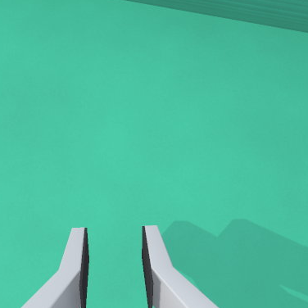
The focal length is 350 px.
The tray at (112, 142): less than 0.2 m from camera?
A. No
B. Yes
B

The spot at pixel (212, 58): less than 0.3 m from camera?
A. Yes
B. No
A

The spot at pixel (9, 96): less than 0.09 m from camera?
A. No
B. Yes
A

